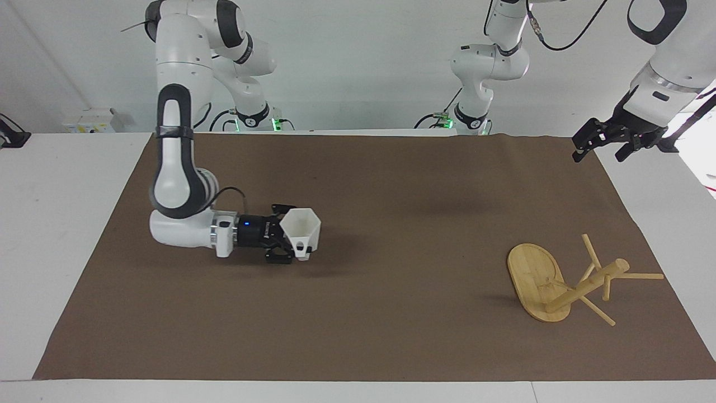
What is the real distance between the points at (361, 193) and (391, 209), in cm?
11.1
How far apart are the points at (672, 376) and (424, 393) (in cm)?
58.9
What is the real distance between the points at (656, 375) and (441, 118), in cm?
104.1
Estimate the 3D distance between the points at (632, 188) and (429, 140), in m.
0.683
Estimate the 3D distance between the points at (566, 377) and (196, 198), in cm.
90.0
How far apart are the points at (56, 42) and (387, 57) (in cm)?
150.7
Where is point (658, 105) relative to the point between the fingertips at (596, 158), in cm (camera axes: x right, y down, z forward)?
-4.2, -5.5, -19.4
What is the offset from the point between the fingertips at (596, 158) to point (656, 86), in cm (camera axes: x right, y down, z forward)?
-3.6, -8.7, -18.4
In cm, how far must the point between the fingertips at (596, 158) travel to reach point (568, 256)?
38.0
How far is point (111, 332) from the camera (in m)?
0.835
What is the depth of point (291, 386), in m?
0.774
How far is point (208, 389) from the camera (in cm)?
76.8
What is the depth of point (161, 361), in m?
0.799
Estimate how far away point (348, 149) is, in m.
1.206
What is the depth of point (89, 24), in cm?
148.9
